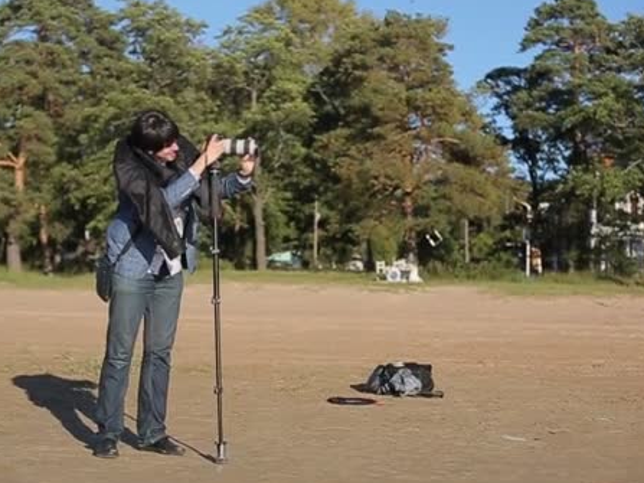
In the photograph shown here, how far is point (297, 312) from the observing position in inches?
963

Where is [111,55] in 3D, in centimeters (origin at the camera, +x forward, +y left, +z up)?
(5254, 971, 858)

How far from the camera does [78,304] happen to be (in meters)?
26.2

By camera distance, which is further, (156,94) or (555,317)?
(156,94)

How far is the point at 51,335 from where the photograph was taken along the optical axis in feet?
52.8

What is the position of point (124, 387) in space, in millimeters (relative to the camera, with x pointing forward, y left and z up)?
(6466, 1122, -827)

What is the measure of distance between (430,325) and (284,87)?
3236 cm

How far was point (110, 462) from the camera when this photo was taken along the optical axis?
6.11 m

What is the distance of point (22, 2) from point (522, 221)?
26.5 m

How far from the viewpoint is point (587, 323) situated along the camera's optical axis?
21231 mm

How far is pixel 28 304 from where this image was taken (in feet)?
84.3

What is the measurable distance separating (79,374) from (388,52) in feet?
126

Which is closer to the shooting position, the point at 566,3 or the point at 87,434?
the point at 87,434

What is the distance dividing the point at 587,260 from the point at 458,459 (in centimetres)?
5046

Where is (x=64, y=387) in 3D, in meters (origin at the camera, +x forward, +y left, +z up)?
(9.53, 2.16, -1.22)

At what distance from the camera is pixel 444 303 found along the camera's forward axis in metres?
29.4

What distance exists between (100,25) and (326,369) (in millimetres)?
44497

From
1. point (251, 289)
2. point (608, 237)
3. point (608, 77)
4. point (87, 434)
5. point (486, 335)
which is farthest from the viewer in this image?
point (608, 237)

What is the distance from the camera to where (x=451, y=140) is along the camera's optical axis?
1857 inches

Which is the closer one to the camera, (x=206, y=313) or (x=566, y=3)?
(x=206, y=313)

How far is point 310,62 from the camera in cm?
5760

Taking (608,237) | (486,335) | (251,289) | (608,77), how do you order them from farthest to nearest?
(608,237) > (608,77) > (251,289) > (486,335)

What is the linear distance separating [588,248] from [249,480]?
5146 cm
